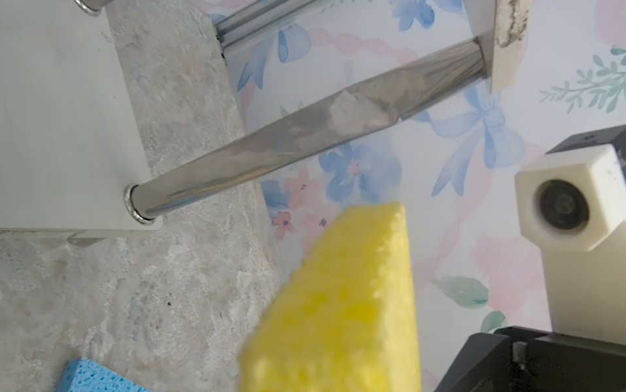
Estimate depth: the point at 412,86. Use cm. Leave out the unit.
28.9
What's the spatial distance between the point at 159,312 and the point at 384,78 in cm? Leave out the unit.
29.2
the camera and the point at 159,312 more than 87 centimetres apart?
no
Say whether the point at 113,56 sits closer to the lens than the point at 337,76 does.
yes
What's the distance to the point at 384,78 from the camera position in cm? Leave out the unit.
29.6
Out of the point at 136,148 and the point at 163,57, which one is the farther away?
point at 163,57
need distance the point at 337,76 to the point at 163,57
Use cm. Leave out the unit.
28.3
